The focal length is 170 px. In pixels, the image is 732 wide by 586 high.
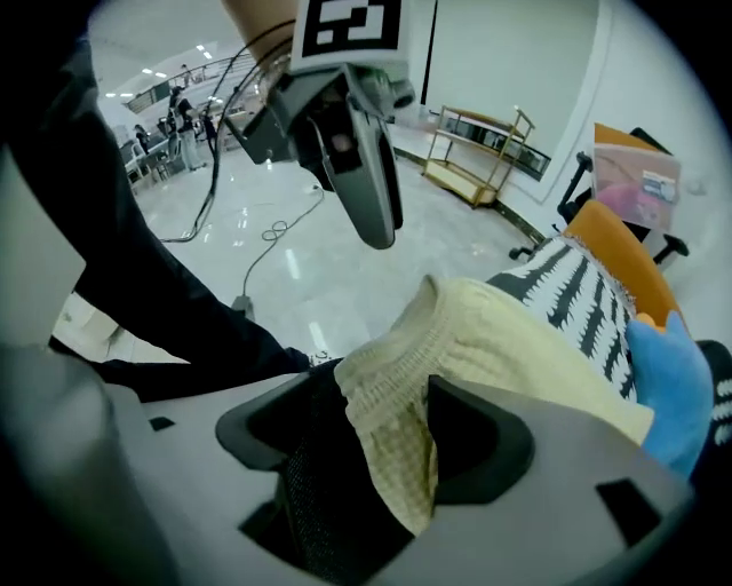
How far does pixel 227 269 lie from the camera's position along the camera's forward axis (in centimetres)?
66.2

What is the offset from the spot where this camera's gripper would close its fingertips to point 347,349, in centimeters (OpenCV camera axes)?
(-5.4, 12.1, 40.3)

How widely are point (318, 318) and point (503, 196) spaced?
5.332 ft

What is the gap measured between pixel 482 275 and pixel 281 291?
88.2cm

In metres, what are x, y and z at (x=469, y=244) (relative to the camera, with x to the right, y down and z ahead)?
(0.573, -0.270, 0.868)

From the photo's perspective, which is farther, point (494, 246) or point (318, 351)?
point (494, 246)

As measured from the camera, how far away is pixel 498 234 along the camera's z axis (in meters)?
0.98

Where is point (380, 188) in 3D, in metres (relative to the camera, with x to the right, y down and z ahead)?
(0.009, -0.069, 0.105)

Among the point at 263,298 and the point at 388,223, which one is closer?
the point at 388,223

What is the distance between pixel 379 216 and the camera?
0.375 feet

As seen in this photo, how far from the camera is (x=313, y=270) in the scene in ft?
2.21

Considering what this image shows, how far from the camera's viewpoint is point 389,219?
0.396 ft

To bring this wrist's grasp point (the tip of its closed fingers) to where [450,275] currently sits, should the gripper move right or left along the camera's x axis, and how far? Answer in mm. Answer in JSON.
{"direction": "right", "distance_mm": 371}

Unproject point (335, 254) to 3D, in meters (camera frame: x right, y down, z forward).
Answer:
(-0.136, -0.163, 0.730)

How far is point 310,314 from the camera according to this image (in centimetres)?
56.9

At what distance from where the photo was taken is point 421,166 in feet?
5.33

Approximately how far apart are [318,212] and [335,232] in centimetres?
23.0

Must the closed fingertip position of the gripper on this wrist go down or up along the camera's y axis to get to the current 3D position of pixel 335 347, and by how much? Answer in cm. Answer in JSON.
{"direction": "down", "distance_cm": 11.5}

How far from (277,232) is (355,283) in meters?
0.51

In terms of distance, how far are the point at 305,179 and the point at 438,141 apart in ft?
4.27

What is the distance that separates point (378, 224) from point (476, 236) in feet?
3.54

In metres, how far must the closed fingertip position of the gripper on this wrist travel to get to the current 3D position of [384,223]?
0.10

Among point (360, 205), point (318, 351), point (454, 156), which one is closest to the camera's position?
point (360, 205)

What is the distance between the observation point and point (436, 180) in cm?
128.9

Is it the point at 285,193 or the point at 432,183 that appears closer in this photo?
the point at 285,193

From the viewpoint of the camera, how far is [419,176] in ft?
4.61

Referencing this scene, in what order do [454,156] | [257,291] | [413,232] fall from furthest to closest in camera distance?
[454,156] > [413,232] > [257,291]
